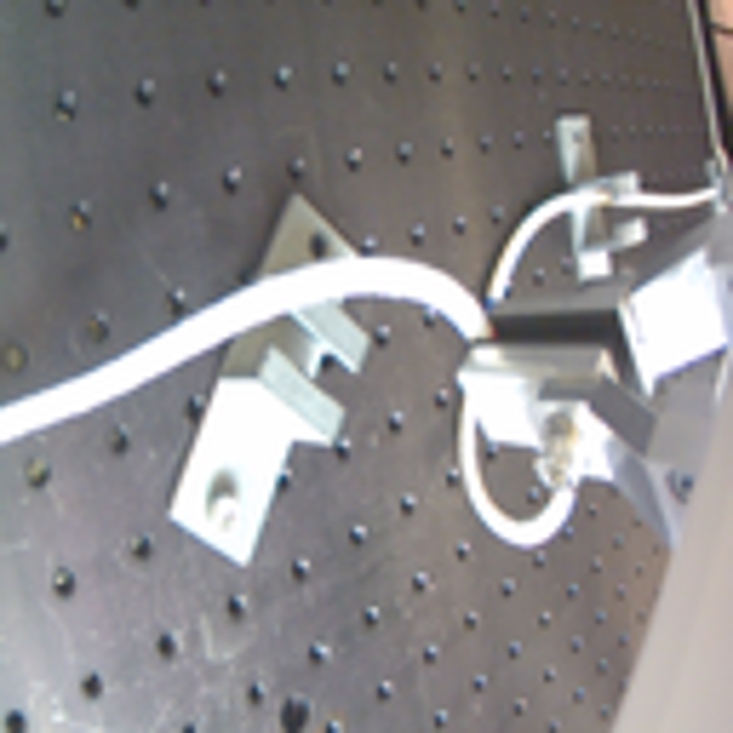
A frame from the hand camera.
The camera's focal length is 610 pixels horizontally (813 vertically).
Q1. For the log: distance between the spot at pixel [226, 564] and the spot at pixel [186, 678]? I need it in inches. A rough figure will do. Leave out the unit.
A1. 1

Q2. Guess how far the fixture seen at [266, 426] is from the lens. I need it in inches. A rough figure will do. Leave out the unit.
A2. 7

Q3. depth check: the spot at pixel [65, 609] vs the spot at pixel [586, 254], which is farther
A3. spot at pixel [586, 254]

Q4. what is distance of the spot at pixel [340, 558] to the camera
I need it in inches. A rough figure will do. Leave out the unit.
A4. 8

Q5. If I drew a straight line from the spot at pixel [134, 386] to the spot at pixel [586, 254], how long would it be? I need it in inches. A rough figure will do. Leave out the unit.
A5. 8

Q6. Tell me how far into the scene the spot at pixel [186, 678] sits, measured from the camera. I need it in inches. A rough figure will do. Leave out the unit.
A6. 6

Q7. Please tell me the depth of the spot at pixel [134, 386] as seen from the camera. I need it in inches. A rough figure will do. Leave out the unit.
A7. 6

